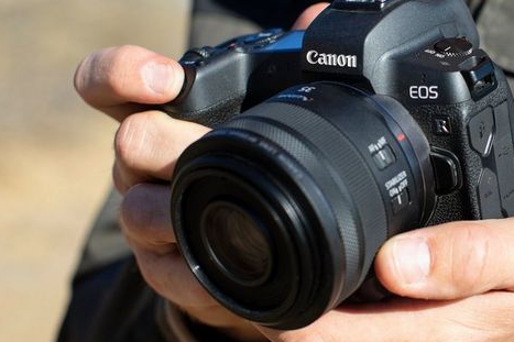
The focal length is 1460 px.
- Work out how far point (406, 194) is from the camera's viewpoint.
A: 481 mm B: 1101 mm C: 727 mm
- A
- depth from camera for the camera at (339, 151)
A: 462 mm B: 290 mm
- A
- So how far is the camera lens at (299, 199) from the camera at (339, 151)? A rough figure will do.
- 25 mm
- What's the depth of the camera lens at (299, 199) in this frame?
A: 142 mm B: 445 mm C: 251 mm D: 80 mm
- B
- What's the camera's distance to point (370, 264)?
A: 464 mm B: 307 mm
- A
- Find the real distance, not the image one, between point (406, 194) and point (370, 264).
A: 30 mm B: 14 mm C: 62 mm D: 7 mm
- A
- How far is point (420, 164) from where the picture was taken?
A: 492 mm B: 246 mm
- A
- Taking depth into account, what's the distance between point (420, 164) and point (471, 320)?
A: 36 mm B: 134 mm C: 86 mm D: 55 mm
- D
